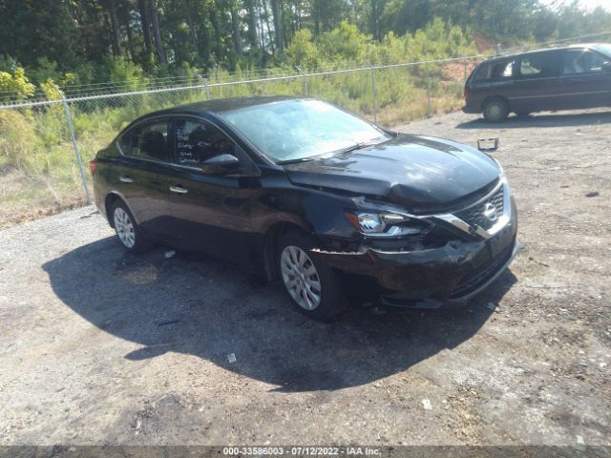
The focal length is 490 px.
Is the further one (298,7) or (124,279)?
(298,7)

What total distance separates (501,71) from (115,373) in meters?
12.6

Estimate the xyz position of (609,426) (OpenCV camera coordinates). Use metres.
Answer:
(1.54, 1.00, 2.47)

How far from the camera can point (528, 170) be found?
7734 mm

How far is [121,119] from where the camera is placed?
1459cm

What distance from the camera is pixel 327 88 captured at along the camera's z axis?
16.9m

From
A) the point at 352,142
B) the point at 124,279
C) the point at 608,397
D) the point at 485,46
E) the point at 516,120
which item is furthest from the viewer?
the point at 485,46

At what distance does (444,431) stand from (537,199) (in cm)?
449

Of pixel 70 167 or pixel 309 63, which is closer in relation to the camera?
pixel 70 167

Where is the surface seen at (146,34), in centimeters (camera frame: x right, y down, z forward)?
(-1032, -1262, 3170)

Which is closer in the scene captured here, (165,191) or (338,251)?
(338,251)

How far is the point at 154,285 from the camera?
5.16m

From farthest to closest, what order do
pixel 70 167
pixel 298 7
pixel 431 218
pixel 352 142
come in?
pixel 298 7
pixel 70 167
pixel 352 142
pixel 431 218

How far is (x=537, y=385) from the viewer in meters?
2.87

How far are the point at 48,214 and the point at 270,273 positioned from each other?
6186 millimetres

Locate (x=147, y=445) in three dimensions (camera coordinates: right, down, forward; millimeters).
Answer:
(-917, 1255, 2832)

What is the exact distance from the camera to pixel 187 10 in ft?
114

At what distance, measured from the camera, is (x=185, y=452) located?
272cm

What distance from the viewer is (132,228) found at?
5.93 metres

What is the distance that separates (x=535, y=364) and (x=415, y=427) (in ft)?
3.13

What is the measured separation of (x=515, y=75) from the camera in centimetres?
1269

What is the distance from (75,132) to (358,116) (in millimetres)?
10753

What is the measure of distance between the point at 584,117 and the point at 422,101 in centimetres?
634
